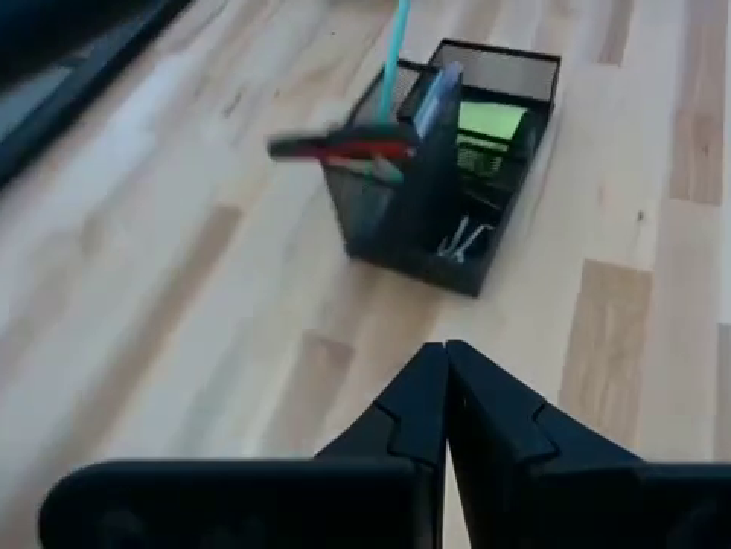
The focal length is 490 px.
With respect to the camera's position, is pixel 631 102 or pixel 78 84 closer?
pixel 631 102

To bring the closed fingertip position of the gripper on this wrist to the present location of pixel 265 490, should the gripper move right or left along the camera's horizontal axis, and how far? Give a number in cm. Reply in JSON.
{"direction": "left", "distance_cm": 2.5}

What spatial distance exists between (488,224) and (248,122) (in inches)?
9.89

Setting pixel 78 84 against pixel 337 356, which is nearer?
pixel 337 356

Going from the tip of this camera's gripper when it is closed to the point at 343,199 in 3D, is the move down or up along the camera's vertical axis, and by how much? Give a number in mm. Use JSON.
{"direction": "up", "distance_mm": 69}

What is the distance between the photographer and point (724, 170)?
0.38 metres

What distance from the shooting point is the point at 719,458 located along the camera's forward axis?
268 mm

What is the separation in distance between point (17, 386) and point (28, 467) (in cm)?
6.2

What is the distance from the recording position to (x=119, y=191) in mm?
449

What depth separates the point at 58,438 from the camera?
334 millimetres

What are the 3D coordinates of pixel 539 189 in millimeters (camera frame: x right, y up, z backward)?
(141, 68, -389)

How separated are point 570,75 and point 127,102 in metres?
0.44

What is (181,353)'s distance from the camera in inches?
13.99

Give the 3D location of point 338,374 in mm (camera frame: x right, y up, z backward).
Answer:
(-17, -66, -330)

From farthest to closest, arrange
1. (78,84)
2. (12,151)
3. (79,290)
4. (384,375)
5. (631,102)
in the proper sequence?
(78,84), (12,151), (631,102), (79,290), (384,375)

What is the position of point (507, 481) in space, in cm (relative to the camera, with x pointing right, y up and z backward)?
(1.8, -2.6, -6.2)

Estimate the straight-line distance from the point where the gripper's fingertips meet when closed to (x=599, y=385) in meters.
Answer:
0.24

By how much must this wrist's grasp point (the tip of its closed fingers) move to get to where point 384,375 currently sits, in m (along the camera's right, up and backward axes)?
(-0.005, -0.047, -0.217)

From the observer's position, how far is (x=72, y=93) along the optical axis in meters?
0.51

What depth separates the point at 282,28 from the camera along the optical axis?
552mm

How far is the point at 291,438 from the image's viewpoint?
1.025ft

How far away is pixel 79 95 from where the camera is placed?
1.676ft

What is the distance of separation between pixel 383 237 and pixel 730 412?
0.24 metres

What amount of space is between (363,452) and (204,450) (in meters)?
0.29

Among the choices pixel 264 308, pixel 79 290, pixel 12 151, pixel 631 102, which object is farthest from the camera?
pixel 12 151

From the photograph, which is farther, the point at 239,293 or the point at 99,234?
the point at 99,234
